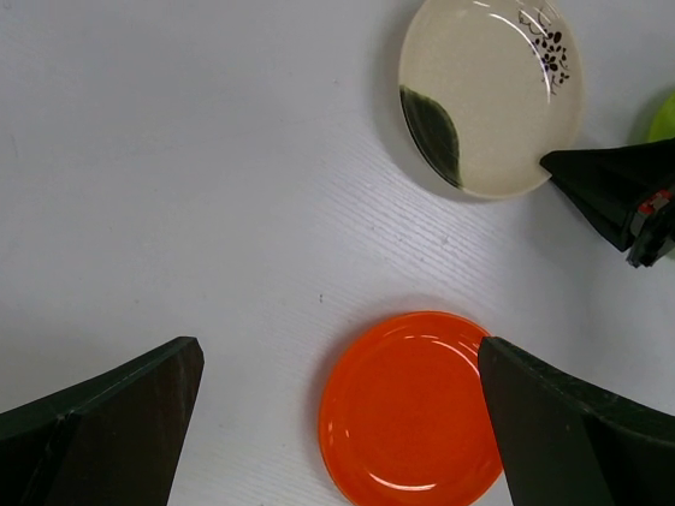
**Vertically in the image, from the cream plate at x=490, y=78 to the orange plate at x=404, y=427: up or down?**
down

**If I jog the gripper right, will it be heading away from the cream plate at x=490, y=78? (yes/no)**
no

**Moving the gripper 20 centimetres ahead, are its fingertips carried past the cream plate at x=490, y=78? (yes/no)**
no

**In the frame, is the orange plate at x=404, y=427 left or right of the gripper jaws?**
right

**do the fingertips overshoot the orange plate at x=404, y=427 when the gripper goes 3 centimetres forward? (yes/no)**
no

